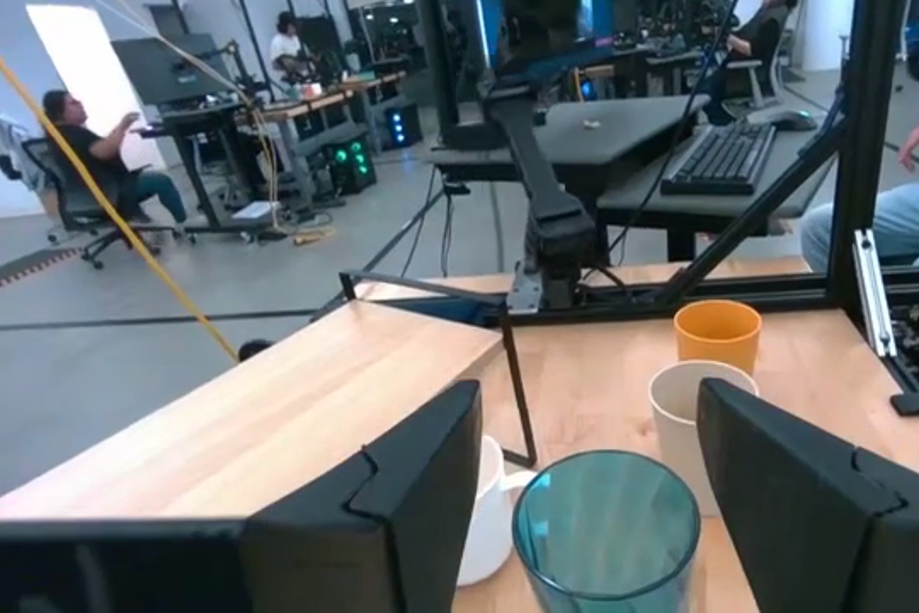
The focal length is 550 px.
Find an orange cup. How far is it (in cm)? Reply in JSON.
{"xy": [717, 324], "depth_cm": 55.2}
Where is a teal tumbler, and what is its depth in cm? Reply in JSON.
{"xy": [608, 513], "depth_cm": 30.5}
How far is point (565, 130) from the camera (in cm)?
133.3
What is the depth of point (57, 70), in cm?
407.6
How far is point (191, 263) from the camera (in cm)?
390.2
